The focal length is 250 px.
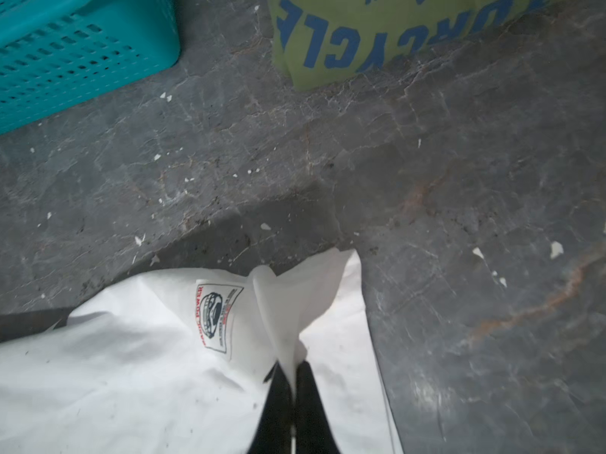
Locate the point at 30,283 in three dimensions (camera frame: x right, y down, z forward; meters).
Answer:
(-0.283, 0.055, 0.260)

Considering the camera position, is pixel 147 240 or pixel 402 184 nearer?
pixel 402 184

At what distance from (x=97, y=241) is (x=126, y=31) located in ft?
0.573

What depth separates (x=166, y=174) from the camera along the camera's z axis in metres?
0.233

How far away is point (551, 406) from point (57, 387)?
40.5 centimetres

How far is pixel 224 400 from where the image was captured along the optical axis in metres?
0.206

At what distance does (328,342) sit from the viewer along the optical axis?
20.0 cm

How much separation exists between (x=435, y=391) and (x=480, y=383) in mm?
31

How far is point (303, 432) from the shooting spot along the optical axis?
0.204 ft

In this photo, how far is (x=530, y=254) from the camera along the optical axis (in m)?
0.180

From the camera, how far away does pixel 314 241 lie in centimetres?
20.7

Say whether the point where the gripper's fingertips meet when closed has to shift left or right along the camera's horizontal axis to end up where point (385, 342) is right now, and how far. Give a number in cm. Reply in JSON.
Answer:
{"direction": "right", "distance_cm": 6.4}

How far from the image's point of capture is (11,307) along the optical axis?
0.866 feet

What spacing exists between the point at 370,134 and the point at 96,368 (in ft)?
0.997

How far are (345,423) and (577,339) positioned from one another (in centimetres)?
17.0

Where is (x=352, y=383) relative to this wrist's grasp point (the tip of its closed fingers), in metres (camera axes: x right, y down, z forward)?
(0.039, 0.062, 0.102)

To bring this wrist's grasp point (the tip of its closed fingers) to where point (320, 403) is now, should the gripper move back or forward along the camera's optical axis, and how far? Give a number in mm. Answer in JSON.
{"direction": "back", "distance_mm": 24}

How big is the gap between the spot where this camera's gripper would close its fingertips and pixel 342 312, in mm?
110

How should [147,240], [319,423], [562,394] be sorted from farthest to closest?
[147,240]
[562,394]
[319,423]

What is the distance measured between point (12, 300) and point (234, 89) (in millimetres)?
311

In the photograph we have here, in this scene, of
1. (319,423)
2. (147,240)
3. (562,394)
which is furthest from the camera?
(147,240)

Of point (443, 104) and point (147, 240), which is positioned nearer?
point (443, 104)

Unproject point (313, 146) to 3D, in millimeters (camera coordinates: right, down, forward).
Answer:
(8, -62, 209)

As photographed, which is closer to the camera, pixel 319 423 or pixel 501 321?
pixel 319 423

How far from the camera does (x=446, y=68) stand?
0.192 meters

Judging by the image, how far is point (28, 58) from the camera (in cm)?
17.8

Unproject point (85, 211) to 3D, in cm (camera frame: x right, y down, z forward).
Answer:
(-21.6, -1.4, 24.9)
